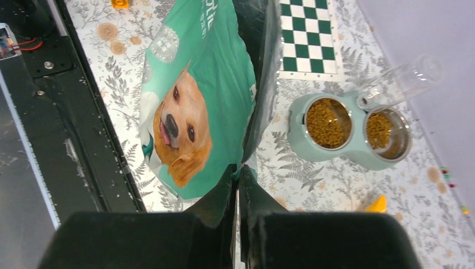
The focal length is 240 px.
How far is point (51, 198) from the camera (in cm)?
41.3
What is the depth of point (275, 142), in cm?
53.9
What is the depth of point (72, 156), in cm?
43.2
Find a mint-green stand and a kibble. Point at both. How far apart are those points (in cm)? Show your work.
Mint-green stand: pixel (357, 151), depth ≈ 52.8 cm
Kibble: pixel (324, 127), depth ≈ 54.4 cm
Offset across the image ≈ 8.5 cm
Depth offset = 54.4 - 52.8 = 1.6 cm
Total distance = √(offset across the image² + depth offset²) = √(8.5² + 1.6²) = 8.6 cm
